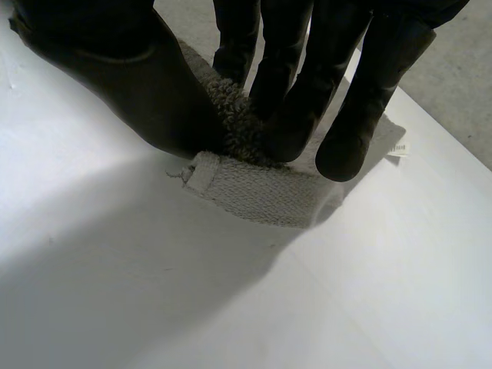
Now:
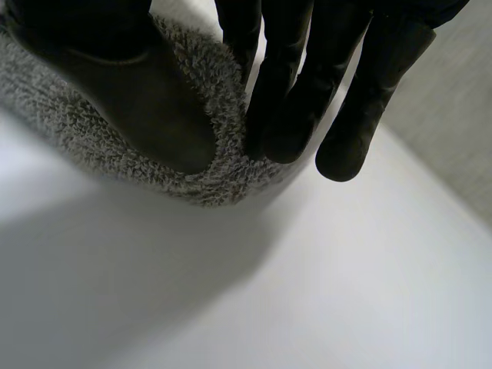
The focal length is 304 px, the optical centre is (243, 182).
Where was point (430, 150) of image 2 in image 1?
[451, 109]
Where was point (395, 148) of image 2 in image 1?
[414, 109]
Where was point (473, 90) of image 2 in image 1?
out of view
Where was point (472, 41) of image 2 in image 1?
out of view
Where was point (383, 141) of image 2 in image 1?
[400, 102]
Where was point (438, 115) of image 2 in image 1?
[460, 72]
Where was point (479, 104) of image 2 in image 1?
out of view
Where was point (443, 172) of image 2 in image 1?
[466, 131]
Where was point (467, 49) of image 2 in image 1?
out of view
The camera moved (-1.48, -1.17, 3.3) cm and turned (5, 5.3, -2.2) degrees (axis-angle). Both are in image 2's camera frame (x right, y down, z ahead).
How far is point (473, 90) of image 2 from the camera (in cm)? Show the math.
Same point in image 1: out of view, so can't triangulate
Depth by eye ≈ 50.8 cm
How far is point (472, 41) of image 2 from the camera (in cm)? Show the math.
Same point in image 1: out of view, so can't triangulate
Depth by eye ≈ 49.3 cm
